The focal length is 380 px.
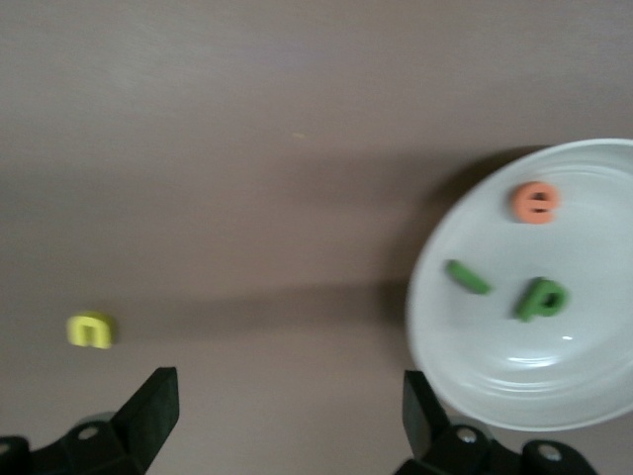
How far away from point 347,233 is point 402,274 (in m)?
0.047

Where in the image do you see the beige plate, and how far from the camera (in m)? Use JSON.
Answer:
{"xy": [465, 366], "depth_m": 0.269}

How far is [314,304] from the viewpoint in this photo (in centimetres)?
26.1

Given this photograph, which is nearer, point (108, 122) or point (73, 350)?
point (108, 122)

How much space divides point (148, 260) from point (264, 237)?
0.258 ft

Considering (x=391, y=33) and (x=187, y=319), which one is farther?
(x=187, y=319)

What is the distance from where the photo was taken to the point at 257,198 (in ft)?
0.781

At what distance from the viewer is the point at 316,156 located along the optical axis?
0.756 ft

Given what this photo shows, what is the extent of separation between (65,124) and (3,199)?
0.218ft

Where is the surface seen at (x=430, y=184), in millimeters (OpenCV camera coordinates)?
(69, -34, 236)

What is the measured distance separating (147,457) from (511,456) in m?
0.110

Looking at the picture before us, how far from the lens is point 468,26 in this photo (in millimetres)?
208

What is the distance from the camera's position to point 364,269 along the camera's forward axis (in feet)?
0.831

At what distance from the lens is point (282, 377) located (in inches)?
11.04

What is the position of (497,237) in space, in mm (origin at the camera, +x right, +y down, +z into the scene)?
(114, -1, 242)

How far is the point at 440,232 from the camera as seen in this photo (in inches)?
8.71

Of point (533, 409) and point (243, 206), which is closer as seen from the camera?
point (243, 206)

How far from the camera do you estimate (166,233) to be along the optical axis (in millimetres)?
245
